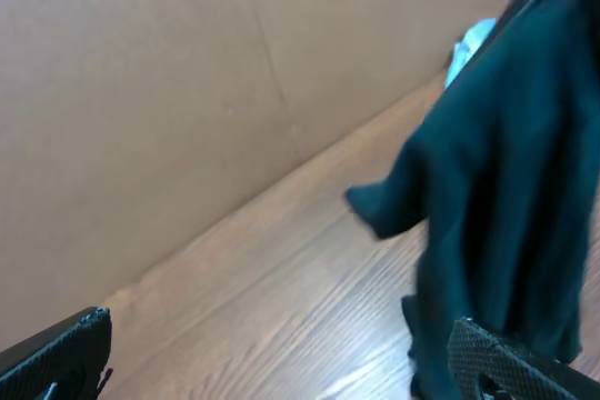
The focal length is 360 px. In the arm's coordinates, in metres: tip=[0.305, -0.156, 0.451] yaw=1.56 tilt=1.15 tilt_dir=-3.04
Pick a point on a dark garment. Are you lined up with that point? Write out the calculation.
Dark garment: at (496, 173)
Spot straight below the gripper: below the image
Error right in the image ≈ 0.081 m
Error up in the image ≈ 0.067 m
Image right, in the arm's axes = (cos(yaw), sin(yaw)) = (cos(1.56), sin(1.56)) = (0.011, 1.000)
Image up, in the arm's axes = (-sin(yaw), cos(yaw)) = (-1.000, 0.011)
Move = error right × image right + error up × image up = 0.081 × (0.011, 1.000) + 0.067 × (-1.000, 0.011) = (-0.066, 0.082) m
Goal = tip + move = (0.305, -0.156) + (-0.066, 0.082) = (0.239, -0.074) m
Distance to move = √((-0.066)² + 0.082²) = 0.105 m
Lined up (within 0.02 m)? 0.105 ≥ 0.02, so no
